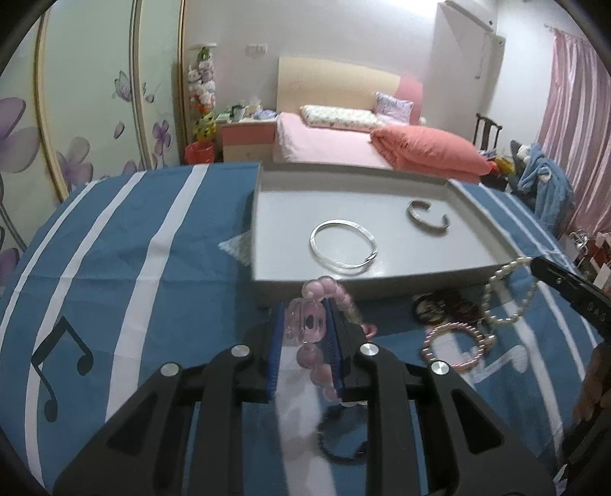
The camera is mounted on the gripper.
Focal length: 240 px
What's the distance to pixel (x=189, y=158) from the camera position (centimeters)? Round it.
165 cm
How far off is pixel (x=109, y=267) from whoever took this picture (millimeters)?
185 mm
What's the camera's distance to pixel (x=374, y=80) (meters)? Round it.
1.71 m
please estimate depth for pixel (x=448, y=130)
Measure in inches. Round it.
85 in
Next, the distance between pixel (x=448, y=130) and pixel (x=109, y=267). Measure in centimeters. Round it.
312 cm
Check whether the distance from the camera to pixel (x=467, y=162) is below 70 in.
yes
